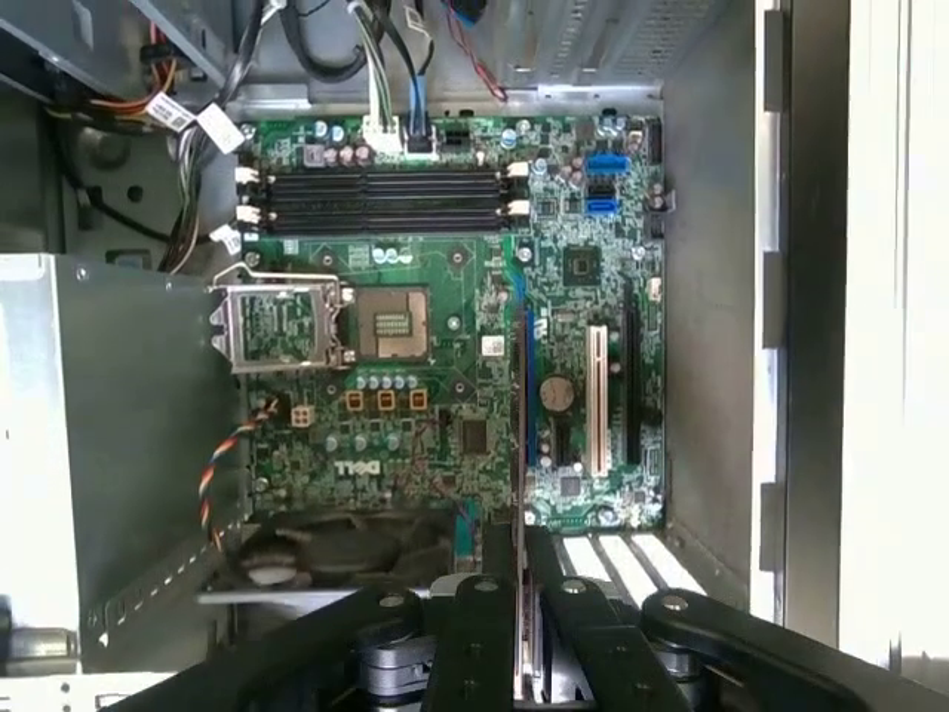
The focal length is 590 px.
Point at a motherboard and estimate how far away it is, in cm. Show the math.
Position in the image: (472, 359)
Edge pixels: (454, 117), (458, 508)
Apparent span = √((458 - 454)² + (508 - 117)²) = 391 px
Actual span ≈ 22.7 cm
Depth = focal length · actual span / apparent span = 590 · 22.7 / 391 = 34.3 cm
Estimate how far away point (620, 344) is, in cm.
34.4
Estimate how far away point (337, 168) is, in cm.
33.1
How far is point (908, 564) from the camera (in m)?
0.37
